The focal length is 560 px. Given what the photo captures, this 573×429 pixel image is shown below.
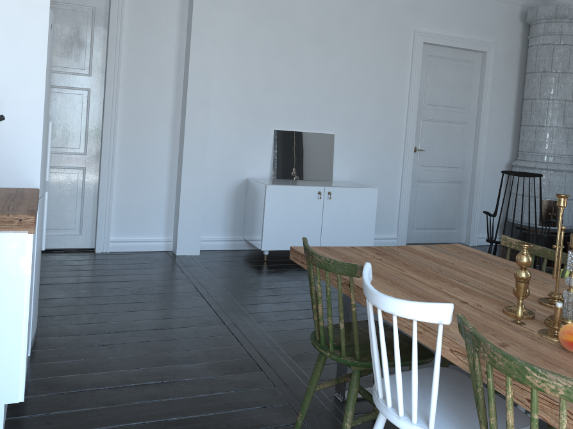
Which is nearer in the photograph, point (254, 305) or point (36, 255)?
point (36, 255)

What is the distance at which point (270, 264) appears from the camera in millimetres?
5302

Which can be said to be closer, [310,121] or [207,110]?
[207,110]

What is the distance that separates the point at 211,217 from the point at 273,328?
2.16 metres

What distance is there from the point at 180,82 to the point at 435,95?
3.01 meters

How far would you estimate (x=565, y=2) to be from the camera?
6.51m

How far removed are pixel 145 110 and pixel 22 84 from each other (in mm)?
2450

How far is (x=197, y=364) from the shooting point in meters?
3.10

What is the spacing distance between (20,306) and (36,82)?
119 cm

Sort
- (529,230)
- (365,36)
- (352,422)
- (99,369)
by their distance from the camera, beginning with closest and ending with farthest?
(352,422) < (99,369) < (529,230) < (365,36)

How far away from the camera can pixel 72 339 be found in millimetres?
3294

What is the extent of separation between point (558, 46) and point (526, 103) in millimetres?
733

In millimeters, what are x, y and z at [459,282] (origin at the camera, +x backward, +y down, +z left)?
(-2347, 273, -708)

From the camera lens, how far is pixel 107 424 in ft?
8.08

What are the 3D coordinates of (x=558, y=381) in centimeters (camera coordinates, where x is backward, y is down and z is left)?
(-123, 35, -57)

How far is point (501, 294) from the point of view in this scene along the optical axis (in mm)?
2213

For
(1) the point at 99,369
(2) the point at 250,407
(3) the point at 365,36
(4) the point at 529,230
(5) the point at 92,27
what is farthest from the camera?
(3) the point at 365,36

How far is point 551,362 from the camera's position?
157cm

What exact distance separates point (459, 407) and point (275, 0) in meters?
4.59

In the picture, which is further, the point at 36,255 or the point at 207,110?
the point at 207,110

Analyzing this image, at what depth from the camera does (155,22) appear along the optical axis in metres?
5.09

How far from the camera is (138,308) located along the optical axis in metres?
3.88

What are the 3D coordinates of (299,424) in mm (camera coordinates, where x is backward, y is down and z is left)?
(-2504, 883, -56)
